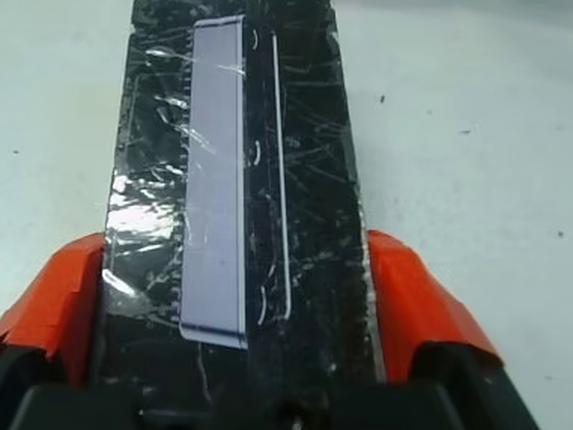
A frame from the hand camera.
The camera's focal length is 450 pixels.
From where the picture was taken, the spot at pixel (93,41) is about 17.2 centimeters away.
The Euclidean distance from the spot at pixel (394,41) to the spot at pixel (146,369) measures 17.2 centimeters.
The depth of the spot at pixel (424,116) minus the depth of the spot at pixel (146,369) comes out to 9.2 centimeters.
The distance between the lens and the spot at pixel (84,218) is 12.3 centimeters.
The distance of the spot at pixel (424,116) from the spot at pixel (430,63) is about 3.3 centimeters.
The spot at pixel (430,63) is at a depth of 19.9 centimeters.
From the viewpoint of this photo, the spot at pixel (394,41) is 20.5 centimeters away.
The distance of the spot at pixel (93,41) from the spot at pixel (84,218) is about 8.2 centimeters.
